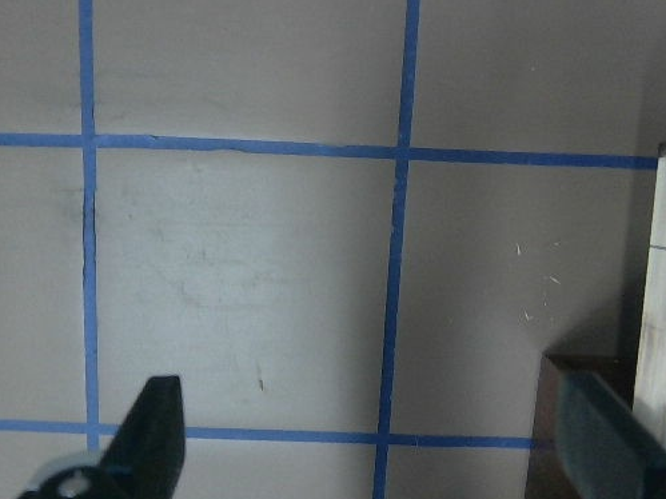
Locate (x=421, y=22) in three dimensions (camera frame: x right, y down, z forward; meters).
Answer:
(0.066, -0.171, 0.460)

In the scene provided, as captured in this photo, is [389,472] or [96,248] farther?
[389,472]

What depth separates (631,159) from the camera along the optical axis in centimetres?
47.8

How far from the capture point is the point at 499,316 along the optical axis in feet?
1.609

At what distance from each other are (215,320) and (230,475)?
0.418 ft

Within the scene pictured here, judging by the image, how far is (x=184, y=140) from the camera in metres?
0.464

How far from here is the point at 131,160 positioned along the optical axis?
1.532 feet

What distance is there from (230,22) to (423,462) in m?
0.377

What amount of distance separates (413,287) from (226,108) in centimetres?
19.9

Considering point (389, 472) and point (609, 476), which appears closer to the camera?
point (609, 476)

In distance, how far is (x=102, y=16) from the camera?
1.483 feet

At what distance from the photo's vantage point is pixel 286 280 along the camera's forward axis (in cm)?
48.2

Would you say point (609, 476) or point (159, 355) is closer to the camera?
point (609, 476)

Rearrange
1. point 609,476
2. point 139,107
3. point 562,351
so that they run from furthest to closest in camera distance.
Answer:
point 562,351 > point 139,107 > point 609,476

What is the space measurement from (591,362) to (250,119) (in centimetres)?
32.7

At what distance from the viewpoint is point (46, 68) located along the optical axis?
46.0cm

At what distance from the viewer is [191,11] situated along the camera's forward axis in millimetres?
456

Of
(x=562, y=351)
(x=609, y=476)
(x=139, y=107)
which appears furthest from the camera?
(x=562, y=351)

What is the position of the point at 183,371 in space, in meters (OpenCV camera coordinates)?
(-0.118, 0.096, 0.488)

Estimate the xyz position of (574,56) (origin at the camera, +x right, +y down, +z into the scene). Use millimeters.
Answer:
(183, -147, 468)

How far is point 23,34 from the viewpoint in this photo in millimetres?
457

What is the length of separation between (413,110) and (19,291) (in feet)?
1.098

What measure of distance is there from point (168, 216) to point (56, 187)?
8.8 centimetres
